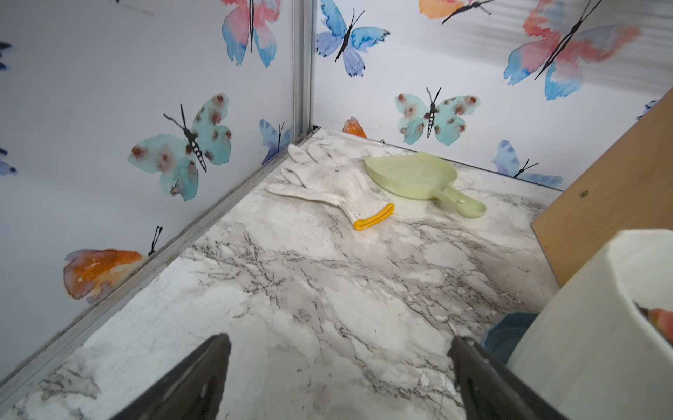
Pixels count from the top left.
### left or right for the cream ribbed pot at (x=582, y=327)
right

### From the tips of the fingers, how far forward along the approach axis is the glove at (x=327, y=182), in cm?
25.1

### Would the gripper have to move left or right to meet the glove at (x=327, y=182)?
left

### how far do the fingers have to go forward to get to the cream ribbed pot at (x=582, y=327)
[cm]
1.5

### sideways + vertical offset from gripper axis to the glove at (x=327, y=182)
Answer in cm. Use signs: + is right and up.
[-1.7, -2.4]

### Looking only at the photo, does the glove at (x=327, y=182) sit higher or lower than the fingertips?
higher

